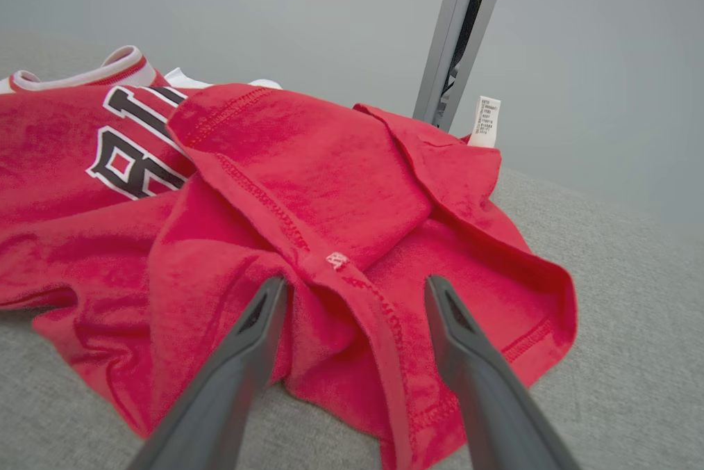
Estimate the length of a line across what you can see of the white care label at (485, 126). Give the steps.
True size ≈ 3.3 cm
Edge pixels: (481, 146), (492, 98)
Apparent size = √((492 - 481)² + (146 - 98)²) = 49 px
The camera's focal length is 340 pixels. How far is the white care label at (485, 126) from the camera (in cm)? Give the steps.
Distance = focal length · true size / apparent size = 340 · 3.3 / 49 = 22.9 cm
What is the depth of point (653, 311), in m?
0.184
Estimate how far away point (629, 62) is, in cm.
42.7
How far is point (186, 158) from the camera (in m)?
0.159
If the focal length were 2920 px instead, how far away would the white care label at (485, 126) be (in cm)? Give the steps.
Distance = focal length · true size / apparent size = 2920 · 3.3 / 49 = 196.7 cm
